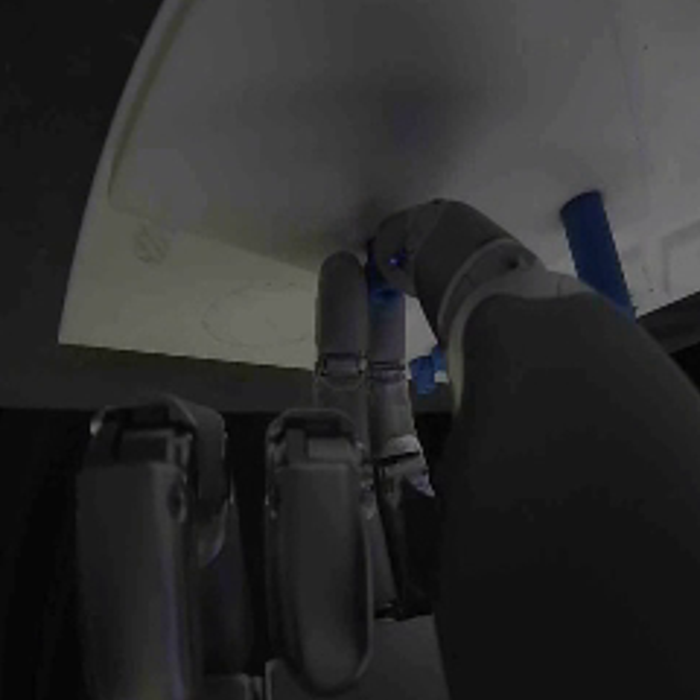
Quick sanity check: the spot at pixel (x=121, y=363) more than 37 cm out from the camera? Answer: no
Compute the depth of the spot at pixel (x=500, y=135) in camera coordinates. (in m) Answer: 0.086
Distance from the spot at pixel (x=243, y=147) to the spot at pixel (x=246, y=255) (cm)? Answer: 6.1
